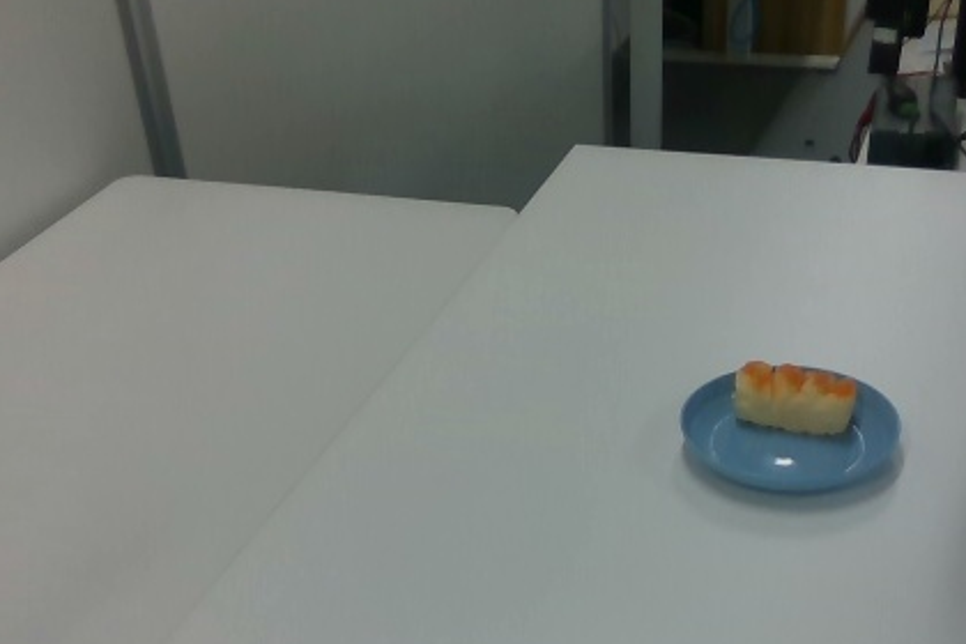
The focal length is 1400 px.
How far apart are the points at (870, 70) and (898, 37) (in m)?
0.031
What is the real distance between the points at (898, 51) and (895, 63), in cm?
0.9
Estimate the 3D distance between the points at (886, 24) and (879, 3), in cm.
2.1
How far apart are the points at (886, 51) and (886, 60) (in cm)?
0.7
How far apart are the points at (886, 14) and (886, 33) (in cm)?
2.5
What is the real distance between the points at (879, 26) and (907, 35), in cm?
10.8
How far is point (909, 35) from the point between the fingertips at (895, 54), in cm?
4.4
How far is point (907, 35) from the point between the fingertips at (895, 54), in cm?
4.4
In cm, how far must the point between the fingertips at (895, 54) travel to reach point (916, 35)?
4.4
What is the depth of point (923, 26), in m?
1.103
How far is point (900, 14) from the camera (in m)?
0.994
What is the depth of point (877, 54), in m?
1.032
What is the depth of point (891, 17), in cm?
99.6
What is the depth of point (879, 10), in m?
0.999
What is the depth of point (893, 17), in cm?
99.5
